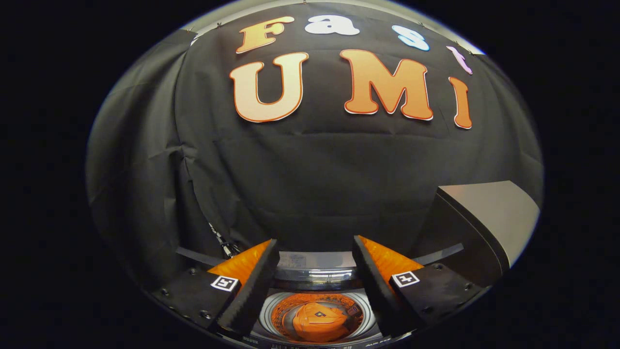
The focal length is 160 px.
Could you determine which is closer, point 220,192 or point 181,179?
point 181,179

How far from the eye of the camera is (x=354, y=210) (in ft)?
2.037

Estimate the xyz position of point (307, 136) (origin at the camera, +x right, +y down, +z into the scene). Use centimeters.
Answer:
(-2.3, -16.0, 52.3)

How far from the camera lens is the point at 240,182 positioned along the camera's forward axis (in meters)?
0.624

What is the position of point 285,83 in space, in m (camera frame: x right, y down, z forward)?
(-0.103, -0.374, 0.444)

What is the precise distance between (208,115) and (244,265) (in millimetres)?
685

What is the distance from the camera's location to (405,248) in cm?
69.7

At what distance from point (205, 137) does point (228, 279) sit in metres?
0.672

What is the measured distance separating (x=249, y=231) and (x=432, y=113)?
3.522 ft

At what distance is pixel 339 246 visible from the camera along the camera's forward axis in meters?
0.707

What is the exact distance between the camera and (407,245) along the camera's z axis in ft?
2.260

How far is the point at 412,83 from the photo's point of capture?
0.393 metres

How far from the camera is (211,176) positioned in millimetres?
578

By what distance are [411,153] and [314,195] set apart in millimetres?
435

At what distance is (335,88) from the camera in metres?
0.443

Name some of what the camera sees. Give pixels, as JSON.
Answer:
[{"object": "washing machine", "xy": [317, 283]}, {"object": "thin cable", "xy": [224, 245]}, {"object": "orange garment", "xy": [317, 321]}, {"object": "grey lid panel", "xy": [499, 213]}]

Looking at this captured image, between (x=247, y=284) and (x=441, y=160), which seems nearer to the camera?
(x=247, y=284)

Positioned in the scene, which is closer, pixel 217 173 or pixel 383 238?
pixel 217 173
